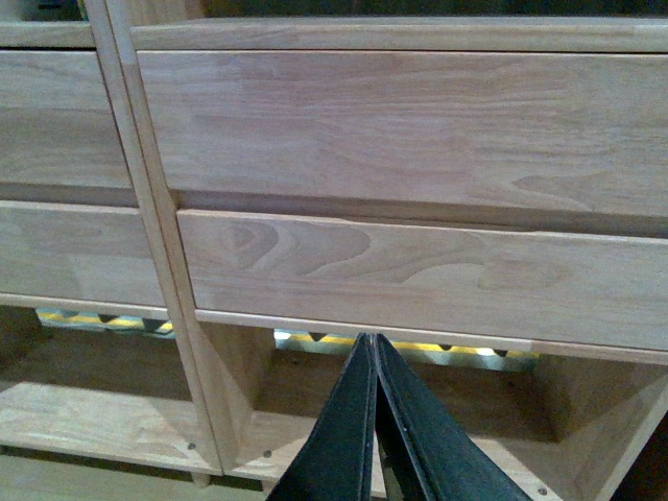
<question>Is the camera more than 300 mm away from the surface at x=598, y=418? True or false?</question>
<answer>true</answer>
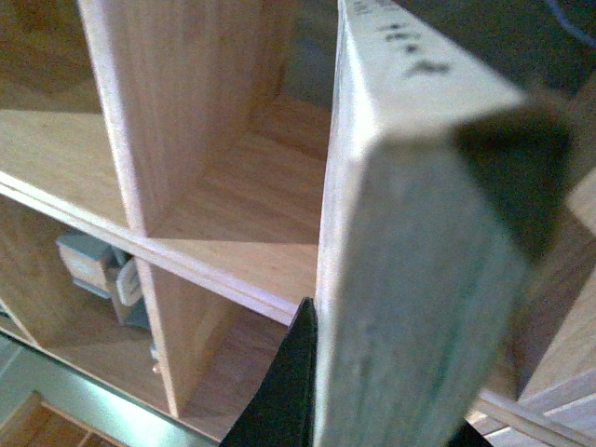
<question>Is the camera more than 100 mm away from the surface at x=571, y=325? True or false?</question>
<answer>true</answer>
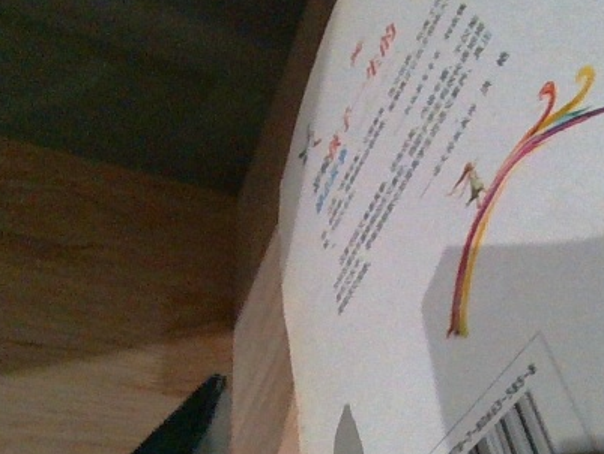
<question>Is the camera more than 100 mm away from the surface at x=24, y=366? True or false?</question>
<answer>true</answer>
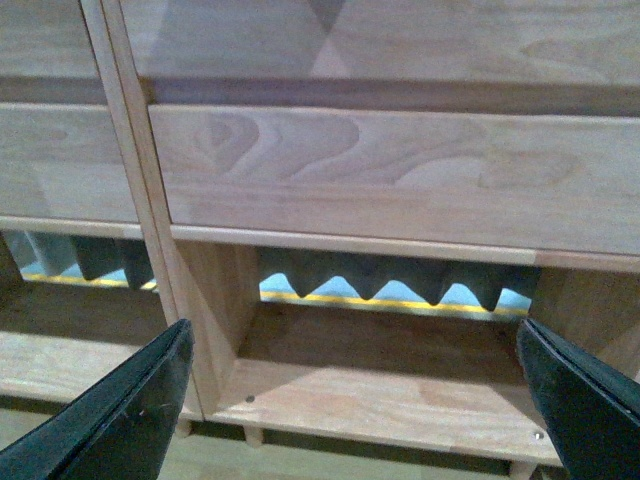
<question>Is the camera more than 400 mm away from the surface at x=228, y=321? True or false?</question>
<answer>true</answer>
